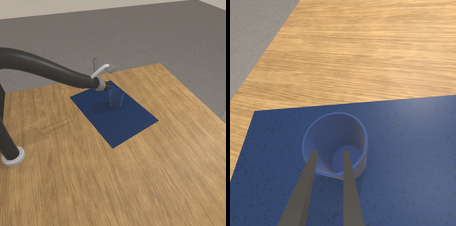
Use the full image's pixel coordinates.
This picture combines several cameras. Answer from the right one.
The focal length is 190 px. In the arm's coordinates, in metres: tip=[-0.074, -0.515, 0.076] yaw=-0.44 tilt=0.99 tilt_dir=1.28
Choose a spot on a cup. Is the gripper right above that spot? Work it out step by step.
Cup: pixel (335, 141)
Going straight down, the gripper lands at: (362, 189)
Gap right in the picture: about -0.036 m
Gap up in the picture: about 0.070 m
Picture right, in the arm's axes = (cos(yaw), sin(yaw)) = (cos(-0.44), sin(-0.44)) = (0.905, -0.426)
Picture up, in the arm's axes = (-sin(yaw), cos(yaw)) = (0.426, 0.905)
Move = gap right * picture right + gap up * picture up = -0.036 * (0.905, -0.426) + 0.070 * (0.426, 0.905) = (-0.003, 0.079) m
Goal = tip + move = (-0.074, -0.515) + (-0.003, 0.079) = (-0.077, -0.436) m
Length of the move = sqrt((-0.003)^2 + 0.079^2) = 0.079 m
Lined up (within 0.02 m)? 0.079 >= 0.02, so no
